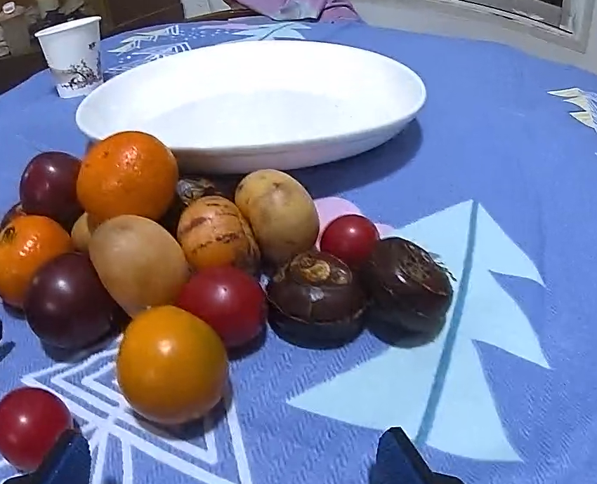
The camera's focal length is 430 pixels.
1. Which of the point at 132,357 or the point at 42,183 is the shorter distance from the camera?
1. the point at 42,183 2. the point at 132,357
2
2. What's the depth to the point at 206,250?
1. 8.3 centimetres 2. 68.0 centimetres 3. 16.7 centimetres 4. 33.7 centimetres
3
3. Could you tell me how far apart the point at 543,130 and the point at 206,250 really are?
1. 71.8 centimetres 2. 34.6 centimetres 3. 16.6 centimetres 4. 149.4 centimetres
2
